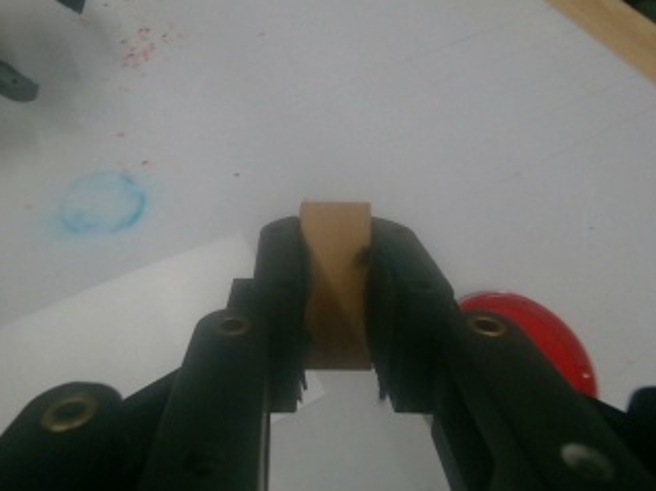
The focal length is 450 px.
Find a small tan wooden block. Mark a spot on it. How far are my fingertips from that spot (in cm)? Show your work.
Where the fingertips would meet: pixel (331, 269), depth ≈ 11.2 cm
Small tan wooden block: pixel (335, 279), depth ≈ 9.8 cm
Forward = object depth − fingertip depth = 9.8 − 11.2 = -1.4 cm
Right of the fingertips ≈ 0.0 cm
Down from the fingertips ≈ 0.1 cm
Distance = √(forward² + right² + down²) = √((-1.4)² + 0.0² + 0.1²) = 1.4 cm
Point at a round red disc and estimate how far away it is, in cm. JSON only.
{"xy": [553, 341], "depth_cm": 21.7}
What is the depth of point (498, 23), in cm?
36.0
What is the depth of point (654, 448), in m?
0.055
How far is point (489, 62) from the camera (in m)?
0.336
